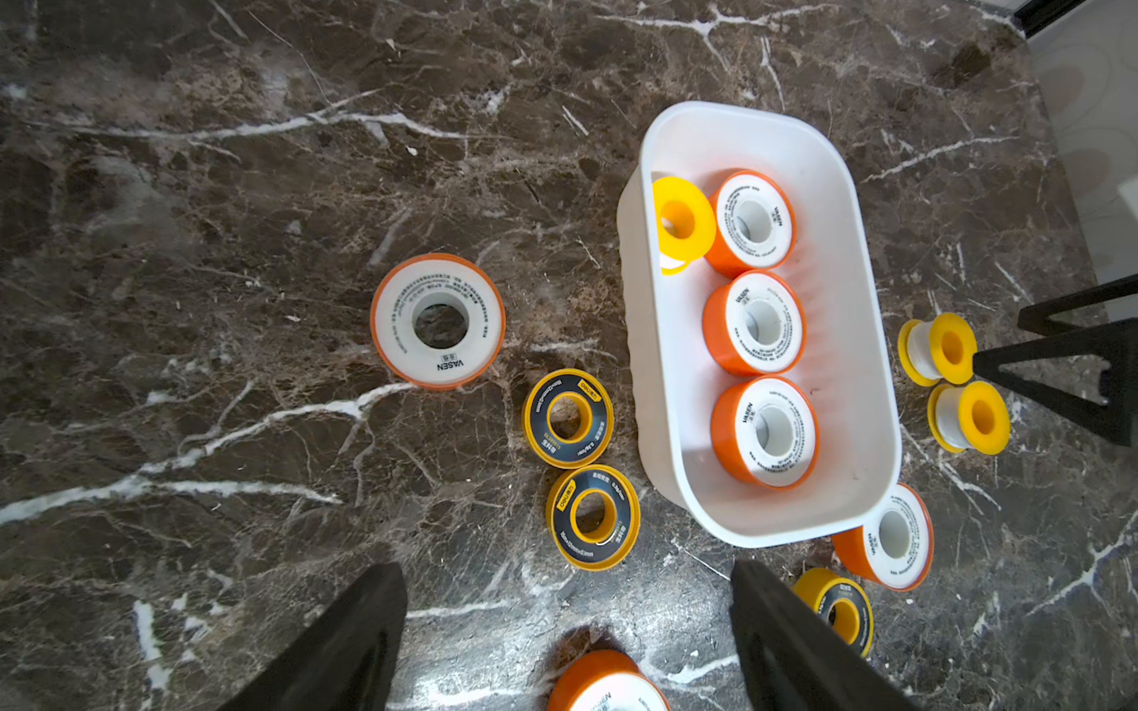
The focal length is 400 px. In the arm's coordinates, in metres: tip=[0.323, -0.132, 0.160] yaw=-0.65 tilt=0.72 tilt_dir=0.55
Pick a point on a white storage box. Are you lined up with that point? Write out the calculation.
White storage box: pixel (705, 141)
Going straight down, the gripper lands at: (488, 495)
Error right in the image: about 0.136 m
Error up in the image: about 0.218 m
Image right, in the arm's axes = (cos(yaw), sin(yaw)) = (cos(-0.65), sin(-0.65)) = (0.796, -0.605)
Image up, in the arm's axes = (-sin(yaw), cos(yaw)) = (0.605, 0.796)
Move = error right * image right + error up * image up = 0.136 * (0.796, -0.605) + 0.218 * (0.605, 0.796) = (0.240, 0.091) m
New position = tip + move = (0.323, -0.132) + (0.240, 0.091) = (0.563, -0.041) m
Length of the move = sqrt(0.240^2 + 0.091^2) = 0.257 m
Lined up (within 0.02 m)? 0.257 >= 0.02, so no
